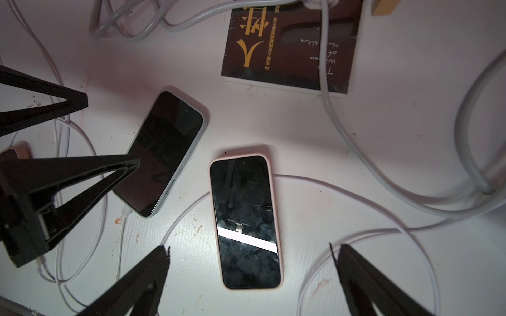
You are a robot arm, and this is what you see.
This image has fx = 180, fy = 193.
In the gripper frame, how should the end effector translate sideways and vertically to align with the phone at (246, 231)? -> left 0.5 centimetres; down 8.0 centimetres
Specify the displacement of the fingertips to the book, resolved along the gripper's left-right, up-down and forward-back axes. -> right 2.3 centimetres; up 9.3 centimetres; forward 17.0 centimetres
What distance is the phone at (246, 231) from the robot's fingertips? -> 11.7 centimetres
